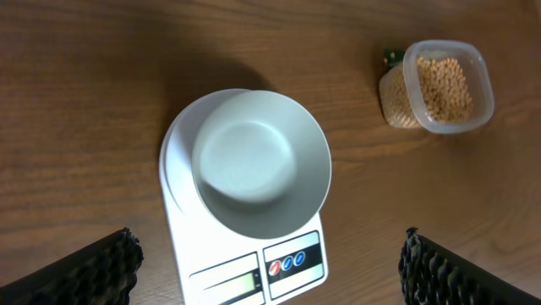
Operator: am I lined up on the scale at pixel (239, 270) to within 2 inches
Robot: no
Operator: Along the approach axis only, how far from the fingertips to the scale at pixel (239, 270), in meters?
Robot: 0.114 meters
